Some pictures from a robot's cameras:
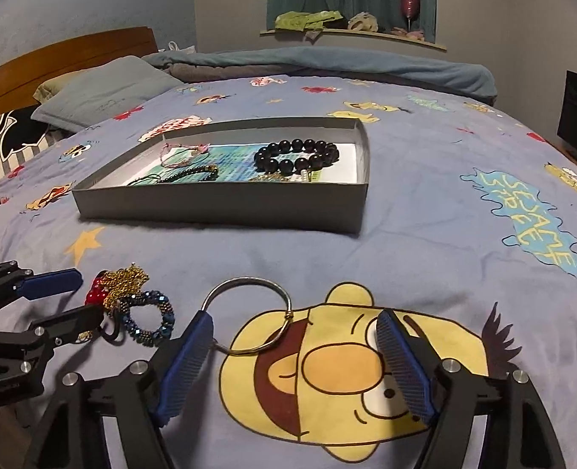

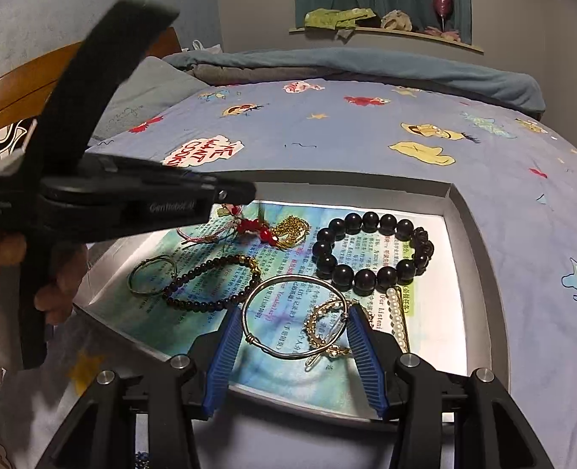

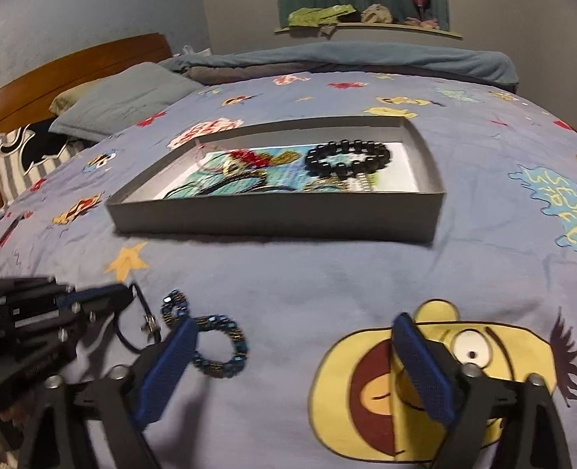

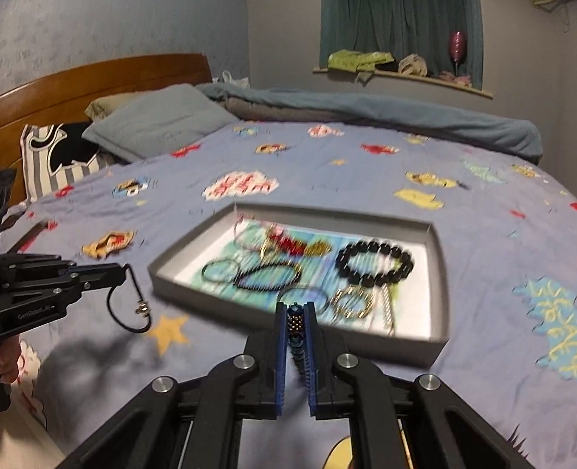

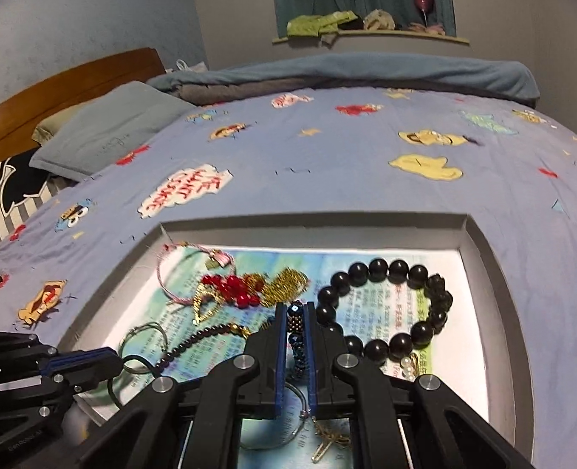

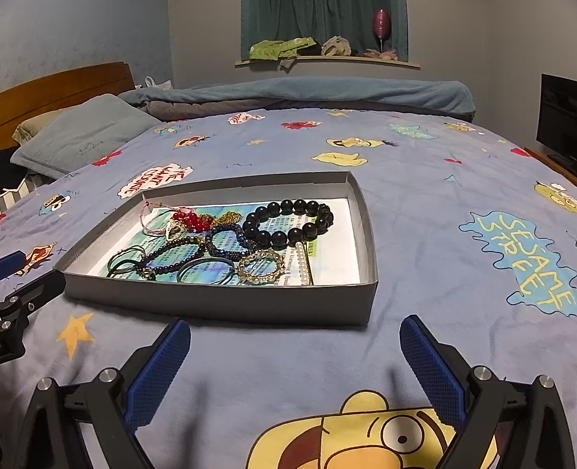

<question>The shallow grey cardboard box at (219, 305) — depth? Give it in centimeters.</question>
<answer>15.4 centimeters.</answer>
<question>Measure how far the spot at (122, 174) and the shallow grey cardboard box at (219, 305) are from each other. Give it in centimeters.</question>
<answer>56.8 centimeters.</answer>
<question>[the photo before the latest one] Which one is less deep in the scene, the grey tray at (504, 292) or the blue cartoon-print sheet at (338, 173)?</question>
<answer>The grey tray.</answer>
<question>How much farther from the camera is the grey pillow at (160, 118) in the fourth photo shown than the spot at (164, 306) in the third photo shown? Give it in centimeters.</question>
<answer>78.0 centimeters.</answer>
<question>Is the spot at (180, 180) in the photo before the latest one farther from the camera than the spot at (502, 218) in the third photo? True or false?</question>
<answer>True.</answer>
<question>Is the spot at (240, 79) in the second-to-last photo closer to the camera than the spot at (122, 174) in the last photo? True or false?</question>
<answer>False.</answer>
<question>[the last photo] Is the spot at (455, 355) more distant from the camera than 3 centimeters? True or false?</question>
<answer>True.</answer>
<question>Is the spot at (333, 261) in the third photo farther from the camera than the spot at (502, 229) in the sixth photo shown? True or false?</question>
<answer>False.</answer>
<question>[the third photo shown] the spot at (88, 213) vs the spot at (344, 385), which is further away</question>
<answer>The spot at (88, 213).</answer>
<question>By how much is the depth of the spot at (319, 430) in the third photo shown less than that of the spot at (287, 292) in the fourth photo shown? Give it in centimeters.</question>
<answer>17.1 centimeters.</answer>
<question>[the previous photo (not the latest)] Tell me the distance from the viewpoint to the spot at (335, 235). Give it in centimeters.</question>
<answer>20.5 centimeters.</answer>
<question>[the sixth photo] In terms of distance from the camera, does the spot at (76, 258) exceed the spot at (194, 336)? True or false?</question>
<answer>True.</answer>
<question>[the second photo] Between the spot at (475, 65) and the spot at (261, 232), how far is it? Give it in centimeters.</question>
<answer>121.1 centimeters.</answer>
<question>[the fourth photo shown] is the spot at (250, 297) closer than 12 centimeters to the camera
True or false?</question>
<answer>False.</answer>
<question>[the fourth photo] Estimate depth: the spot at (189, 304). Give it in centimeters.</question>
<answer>24.1 centimeters.</answer>
